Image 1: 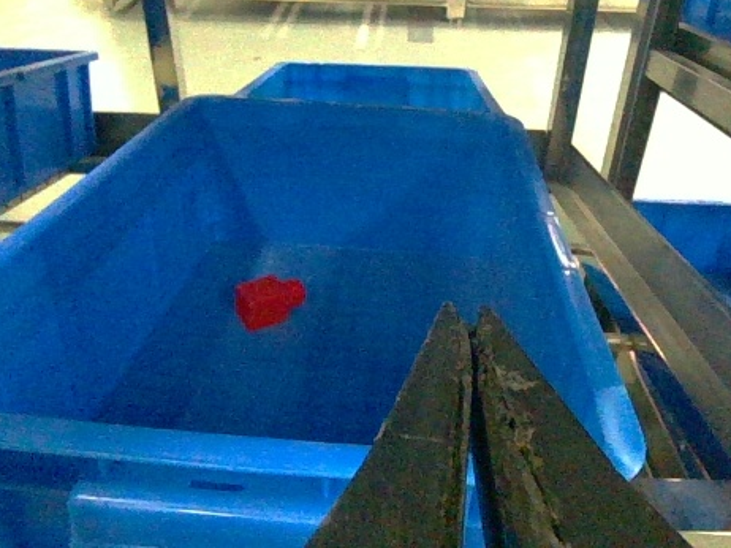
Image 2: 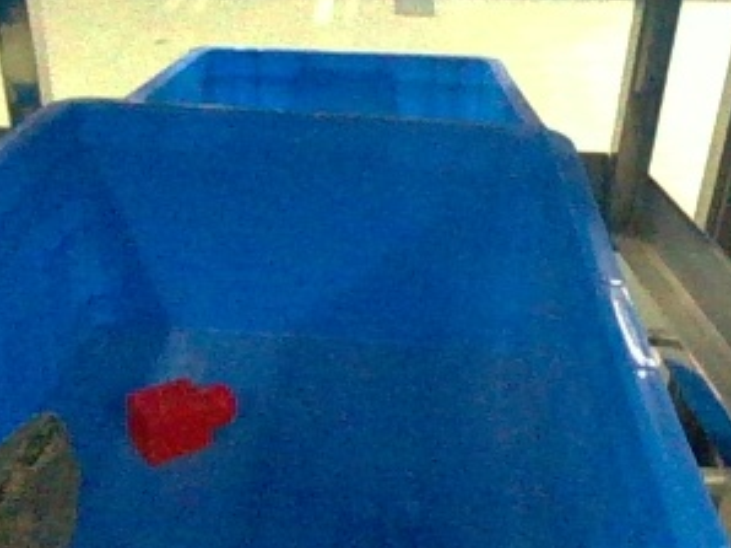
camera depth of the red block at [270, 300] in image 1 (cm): 56.1
